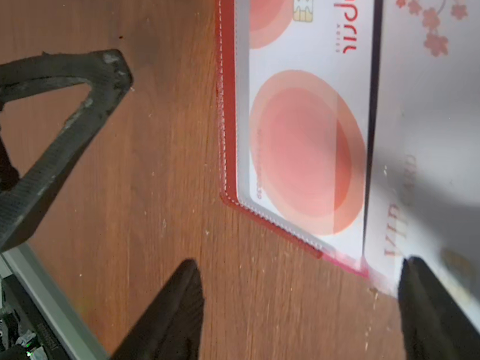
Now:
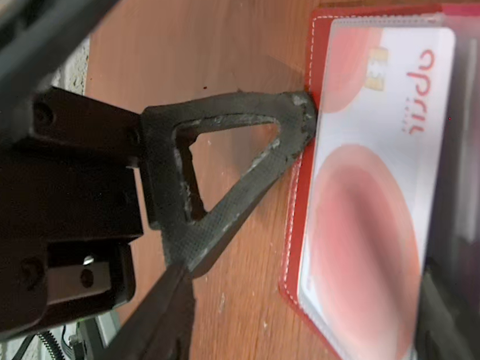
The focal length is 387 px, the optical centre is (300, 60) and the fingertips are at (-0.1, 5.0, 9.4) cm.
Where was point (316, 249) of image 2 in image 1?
[262, 160]
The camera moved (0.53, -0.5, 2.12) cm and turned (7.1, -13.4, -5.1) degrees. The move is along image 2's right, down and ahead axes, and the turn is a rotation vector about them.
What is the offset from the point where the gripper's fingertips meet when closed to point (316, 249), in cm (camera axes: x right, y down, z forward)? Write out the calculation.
Same point in image 1: (262, 160)
Lens distortion: small, but non-square pixels can throw off triangulation
Depth ≈ 12.4 cm
Right of the camera ≈ 0.5 cm
Down from the camera ≈ 5.7 cm
Offset = (right, down, depth) − fingertips = (0.5, 5.7, 12.4) − (-0.1, 5.0, 9.4) = (0.6, 0.7, 3.0) cm
Between the fingers? no
